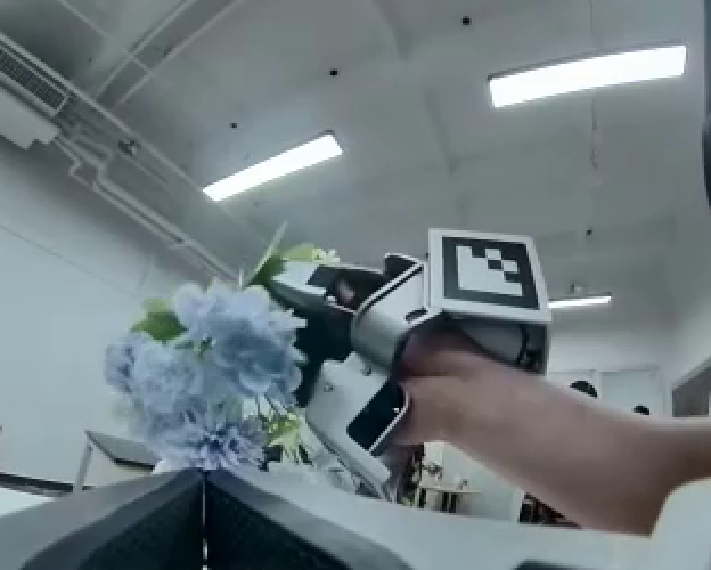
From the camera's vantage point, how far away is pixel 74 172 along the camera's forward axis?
208.3 centimetres

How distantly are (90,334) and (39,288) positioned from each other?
2.134 feet

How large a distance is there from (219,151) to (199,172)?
0.424m

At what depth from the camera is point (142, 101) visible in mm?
2474

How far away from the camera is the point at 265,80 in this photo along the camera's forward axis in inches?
99.42

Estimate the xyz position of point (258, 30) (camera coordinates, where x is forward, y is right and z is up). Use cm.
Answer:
(213.7, -53.0, 183.5)

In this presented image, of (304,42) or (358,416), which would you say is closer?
(358,416)

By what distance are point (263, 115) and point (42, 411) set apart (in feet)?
10.838

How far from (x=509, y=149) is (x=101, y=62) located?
349.4cm

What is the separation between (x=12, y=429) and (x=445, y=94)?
4485 millimetres

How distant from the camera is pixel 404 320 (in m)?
0.182

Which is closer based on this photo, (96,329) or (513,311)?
(513,311)

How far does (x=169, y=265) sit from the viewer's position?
134.90 inches

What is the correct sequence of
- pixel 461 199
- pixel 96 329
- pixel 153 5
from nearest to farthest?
pixel 153 5
pixel 96 329
pixel 461 199

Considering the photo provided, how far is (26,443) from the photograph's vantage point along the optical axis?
5.778ft

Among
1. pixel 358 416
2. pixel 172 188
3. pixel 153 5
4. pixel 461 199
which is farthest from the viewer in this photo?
pixel 461 199

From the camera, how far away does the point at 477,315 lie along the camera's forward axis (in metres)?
0.183

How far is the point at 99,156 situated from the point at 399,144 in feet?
8.750

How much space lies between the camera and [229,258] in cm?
426.2

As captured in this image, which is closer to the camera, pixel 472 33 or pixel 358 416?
pixel 358 416

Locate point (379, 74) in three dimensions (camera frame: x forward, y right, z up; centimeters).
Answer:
(256.4, 27.9, 158.8)

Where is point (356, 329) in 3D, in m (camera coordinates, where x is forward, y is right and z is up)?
(0.190, 0.001, -0.024)

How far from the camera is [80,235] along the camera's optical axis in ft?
8.013
